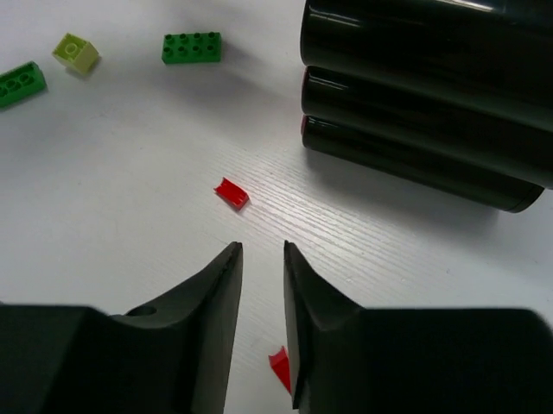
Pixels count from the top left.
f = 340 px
In this picture, how far from the camera is the spot at column 326, row 92? Answer in a sentence.
It's 9.0in away.

Checking: how far is the spot at column 149, row 87 from the spot at column 268, row 160? Answer in a sentence.
I'd say 6.3in.

Depth reading at the spot at column 132, row 83? Answer in a sentence.
The spot at column 132, row 83 sits about 14.7in away.

How far would I have to move to get from the spot at column 132, row 83 to the spot at column 234, row 74 in a straight line? Tell me briefly.
About 4.5in.

